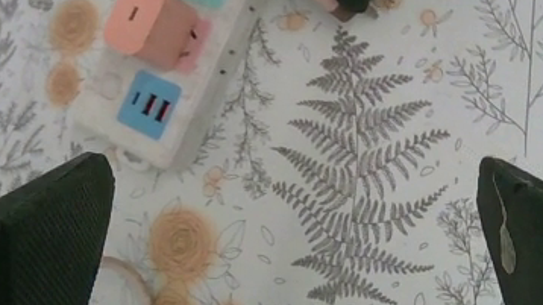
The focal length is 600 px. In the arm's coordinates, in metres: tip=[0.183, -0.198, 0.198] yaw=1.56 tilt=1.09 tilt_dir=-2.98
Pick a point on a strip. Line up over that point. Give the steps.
Strip: pixel (237, 17)
Spot straight below the gripper: (405, 191)
Error right in the image ≈ -0.090 m
Error up in the image ≈ 0.100 m
Image right, in the arm's axes = (cos(yaw), sin(yaw)) = (cos(1.56), sin(1.56)) = (0.011, 1.000)
Image up, in the arm's axes = (-sin(yaw), cos(yaw)) = (-1.000, 0.011)
Move = error right × image right + error up × image up = -0.090 × (0.011, 1.000) + 0.100 × (-1.000, 0.011) = (-0.101, -0.089) m
New position = tip + move = (0.183, -0.198) + (-0.101, -0.089) = (0.082, -0.287) m
Length of the move = √((-0.101)² + (-0.089)²) = 0.135 m
Lined up already (within 0.02 m)? 0.135 ≥ 0.02, so no
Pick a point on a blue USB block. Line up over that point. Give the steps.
Blue USB block: pixel (149, 103)
Spot straight below the gripper: (405, 191)
Error right in the image ≈ -0.147 m
Error up in the image ≈ 0.051 m
Image right, in the arm's axes = (cos(yaw), sin(yaw)) = (cos(1.56), sin(1.56)) = (0.011, 1.000)
Image up, in the arm's axes = (-sin(yaw), cos(yaw)) = (-1.000, 0.011)
Move = error right × image right + error up × image up = -0.147 × (0.011, 1.000) + 0.051 × (-1.000, 0.011) = (-0.053, -0.146) m
New position = tip + move = (0.183, -0.198) + (-0.053, -0.146) = (0.130, -0.344) m
Length of the move = √((-0.053)² + (-0.146)²) = 0.155 m
Lined up already (within 0.02 m)? 0.155 ≥ 0.02, so no
